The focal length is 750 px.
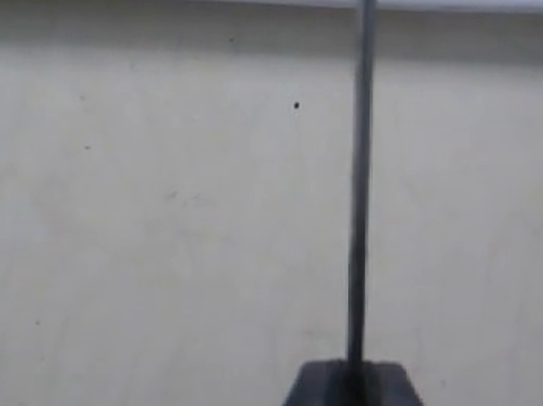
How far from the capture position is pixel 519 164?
20.7 cm

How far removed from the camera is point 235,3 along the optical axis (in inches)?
8.84

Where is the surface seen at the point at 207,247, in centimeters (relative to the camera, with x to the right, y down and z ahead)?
(-1.6, 1.2, 19.9)

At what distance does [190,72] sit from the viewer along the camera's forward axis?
217 mm

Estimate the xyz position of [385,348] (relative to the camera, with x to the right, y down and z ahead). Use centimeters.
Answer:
(2.9, 3.7, 19.0)

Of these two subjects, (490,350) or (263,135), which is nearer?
(490,350)

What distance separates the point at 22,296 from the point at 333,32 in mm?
111

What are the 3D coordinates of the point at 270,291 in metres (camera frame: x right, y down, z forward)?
(0.000, 0.023, 0.195)

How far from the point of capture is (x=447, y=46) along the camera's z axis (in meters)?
0.220

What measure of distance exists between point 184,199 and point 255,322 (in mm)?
38

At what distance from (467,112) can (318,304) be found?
0.071 meters

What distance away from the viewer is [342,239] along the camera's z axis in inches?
7.86

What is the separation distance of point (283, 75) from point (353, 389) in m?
0.130

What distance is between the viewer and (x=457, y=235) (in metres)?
0.200

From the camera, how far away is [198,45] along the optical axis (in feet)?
0.721

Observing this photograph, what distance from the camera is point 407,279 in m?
0.196

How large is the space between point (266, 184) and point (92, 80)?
0.185 ft

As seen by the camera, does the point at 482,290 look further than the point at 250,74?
No

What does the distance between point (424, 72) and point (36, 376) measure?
0.430 ft

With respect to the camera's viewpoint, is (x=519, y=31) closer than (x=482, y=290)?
No

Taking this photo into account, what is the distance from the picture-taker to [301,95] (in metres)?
0.214
